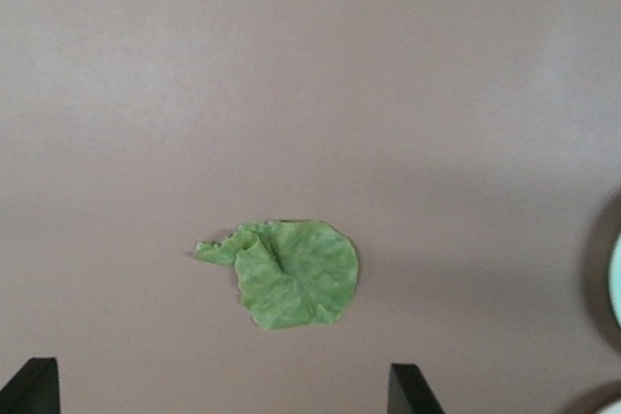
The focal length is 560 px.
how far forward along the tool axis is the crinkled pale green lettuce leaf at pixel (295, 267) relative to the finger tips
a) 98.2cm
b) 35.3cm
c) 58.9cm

b

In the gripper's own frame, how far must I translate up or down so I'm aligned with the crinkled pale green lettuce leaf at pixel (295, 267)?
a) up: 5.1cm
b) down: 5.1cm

b

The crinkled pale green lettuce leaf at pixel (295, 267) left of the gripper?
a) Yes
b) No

b

